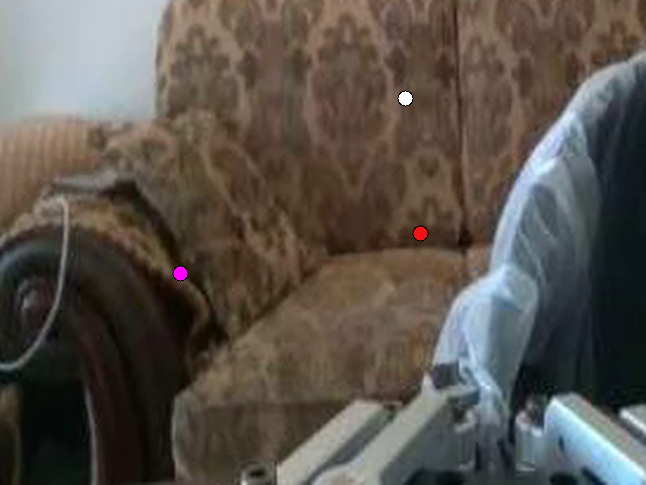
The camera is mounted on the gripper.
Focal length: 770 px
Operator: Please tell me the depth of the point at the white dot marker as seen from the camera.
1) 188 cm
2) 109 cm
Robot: 1
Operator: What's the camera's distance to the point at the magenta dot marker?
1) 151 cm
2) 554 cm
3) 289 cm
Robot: 1
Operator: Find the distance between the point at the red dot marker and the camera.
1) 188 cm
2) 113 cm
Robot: 1
